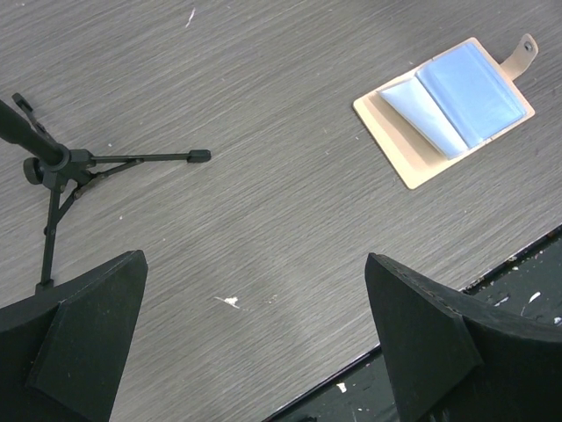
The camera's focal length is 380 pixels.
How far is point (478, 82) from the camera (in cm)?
37.9
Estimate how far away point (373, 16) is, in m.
0.402
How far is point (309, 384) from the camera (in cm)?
32.4
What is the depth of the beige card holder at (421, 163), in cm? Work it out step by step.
Real size ≈ 16.9 cm
Edges: (380, 147), (535, 55)
Size in pixels = √((535 - 380)² + (147 - 55)²) = 180 px
Depth = focal length · real size / size in pixels = 380 · 16.9 / 180 = 35.7 cm
